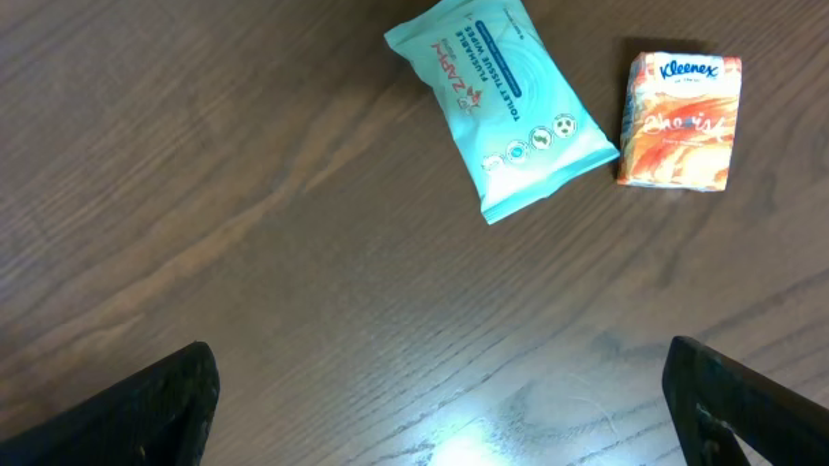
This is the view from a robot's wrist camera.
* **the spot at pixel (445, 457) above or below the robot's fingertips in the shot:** Below
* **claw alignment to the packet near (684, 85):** 5.3 inches to the right, 1.5 inches up
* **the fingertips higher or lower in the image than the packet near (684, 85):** Lower
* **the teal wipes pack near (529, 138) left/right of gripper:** Right
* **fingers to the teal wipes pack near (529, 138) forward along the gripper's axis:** 6.9 inches
